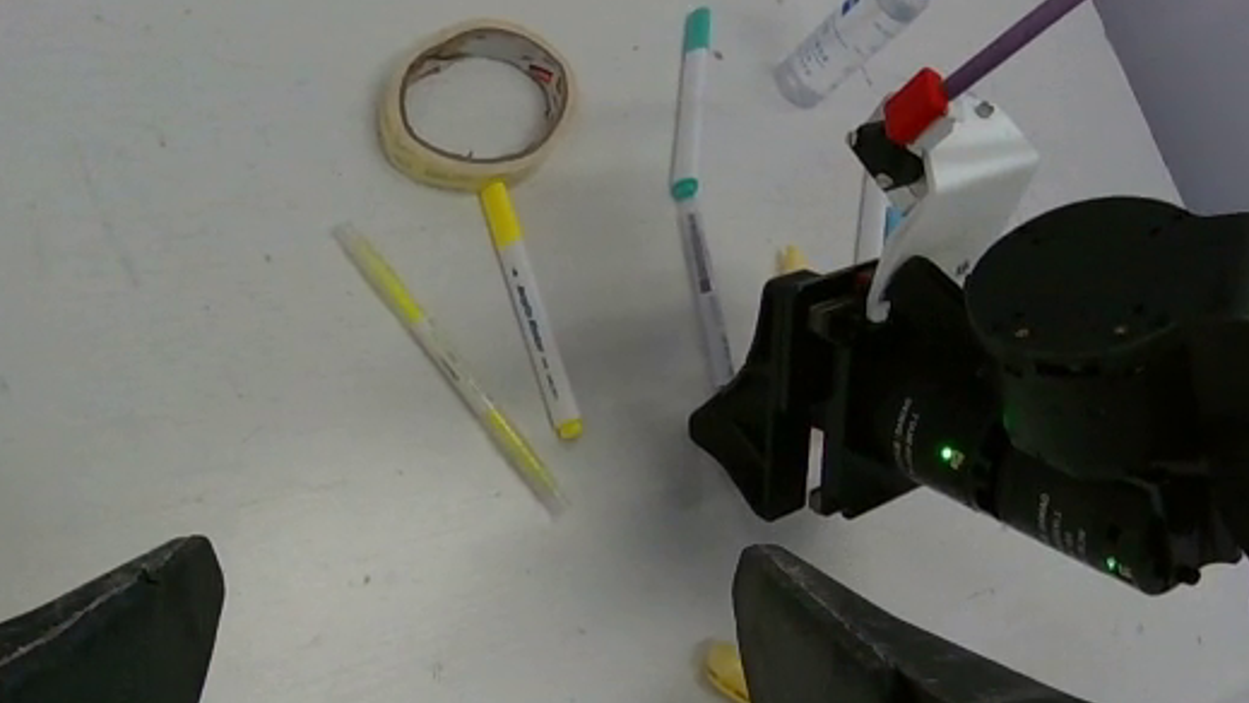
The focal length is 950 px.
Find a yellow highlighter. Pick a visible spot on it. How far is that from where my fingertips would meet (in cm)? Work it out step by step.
Where the fingertips would meet: pixel (472, 563), depth: about 14.9 cm
Yellow highlighter: pixel (542, 350), depth: about 42.1 cm
Ahead = object depth - fingertip depth = 42.1 - 14.9 = 27.2 cm
Right of the fingertips: about 2.1 cm
Down from the fingertips: about -6.4 cm
Straight-line distance = sqrt(ahead^2 + right^2 + down^2) = sqrt(27.2^2 + 2.1^2 + (-6.4)^2) = 28.0 cm
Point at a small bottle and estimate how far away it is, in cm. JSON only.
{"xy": [886, 3], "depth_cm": 47.4}
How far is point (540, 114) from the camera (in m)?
0.464
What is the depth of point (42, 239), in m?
0.355
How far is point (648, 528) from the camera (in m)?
0.427
